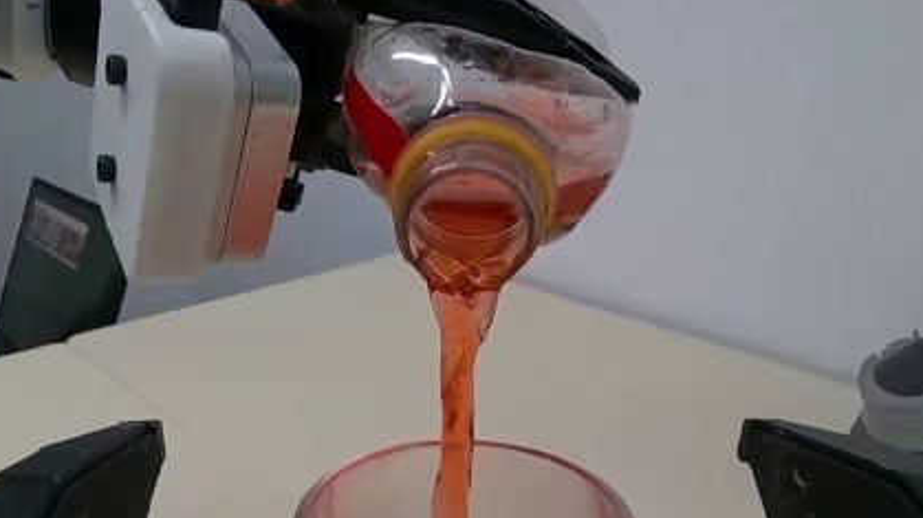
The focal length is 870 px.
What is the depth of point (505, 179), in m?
0.167
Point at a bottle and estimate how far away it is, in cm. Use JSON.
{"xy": [490, 142], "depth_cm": 16.9}
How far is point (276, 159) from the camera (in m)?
0.169
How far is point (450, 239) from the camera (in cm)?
17.0
